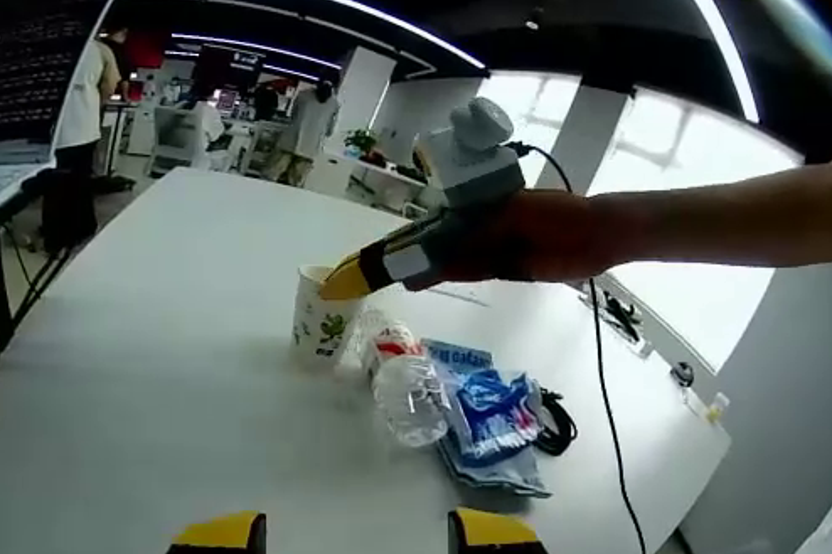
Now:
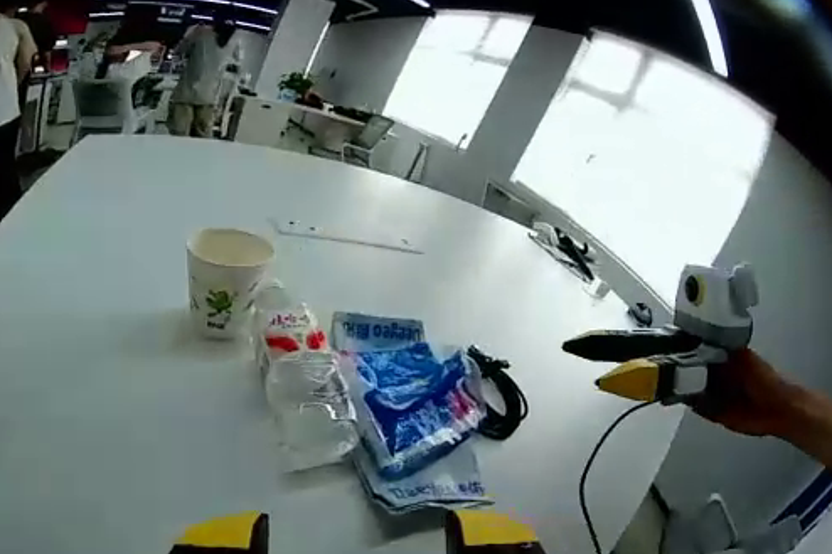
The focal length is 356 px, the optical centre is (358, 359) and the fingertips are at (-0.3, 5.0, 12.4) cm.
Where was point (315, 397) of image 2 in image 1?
[417, 392]
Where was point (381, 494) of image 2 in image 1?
[464, 473]
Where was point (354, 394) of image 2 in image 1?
[448, 392]
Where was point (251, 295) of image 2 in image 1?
[356, 322]
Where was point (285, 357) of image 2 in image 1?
[393, 360]
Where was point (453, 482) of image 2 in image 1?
[519, 476]
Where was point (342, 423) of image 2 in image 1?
[438, 413]
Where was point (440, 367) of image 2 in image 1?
[508, 387]
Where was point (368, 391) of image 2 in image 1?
[458, 390]
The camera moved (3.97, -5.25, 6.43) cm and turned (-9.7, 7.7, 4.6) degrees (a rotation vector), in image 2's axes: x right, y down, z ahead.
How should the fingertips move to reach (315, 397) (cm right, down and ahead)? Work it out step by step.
Same point in image 1: (417, 392)
Lens distortion: small
Corrected for the turn = (417, 392) rotated by (9.7, -7.7, -4.6) degrees = (369, 329)
Disparity in y = 329 - 397 = -68 px
Pixels from centre = 329 - 359 = -30 px
Depth = (focal length × move down - pixels from centre × move ahead) / disparity = (356 × (-5.25) - (-30) × 6.43) / (-68) = (-1869 - (-192.9)) / (-68) = -1676.1 / (-68) = 24.6 cm
Right of the camera = (x - centre x) × depth / focal length = (315 - 358) × 24.6 / 356 = -3.0 cm
Down from the camera = (y - centre y) × depth / focal length = (397 - 359) × 24.6 / 356 = 2.6 cm
From the fingertips = (right, down, depth) - fingertips = (-3.0, 2.6, 24.6) - (-0.3, 5.0, 12.4) = (-2.7, -2.4, 12.2) cm
Would the fingertips close on that exact spot? no
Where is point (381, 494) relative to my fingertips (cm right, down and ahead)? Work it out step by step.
Same point in image 1: (464, 473)
Lens distortion: small
Corrected for the turn = (464, 473) rotated by (9.7, -7.7, -4.6) degrees = (417, 401)
Disparity in y = 401 - 494 = -93 px
Pixels from centre = 401 - 359 = 42 px
Depth = (focal length × move down - pixels from centre × move ahead) / disparity = (356 × (-5.25) - 42 × 6.43) / (-93) = (-1869 - 270.06) / (-93) = -2139.06 / (-93) = 23.0 cm
Right of the camera ≈ 1.6 cm
Down from the camera ≈ 9.2 cm
From the fingertips = (right, down, depth) - fingertips = (1.6, 9.2, 23.0) - (-0.3, 5.0, 12.4) = (1.9, 4.2, 10.6) cm
Would the fingertips close on that exact spot? no
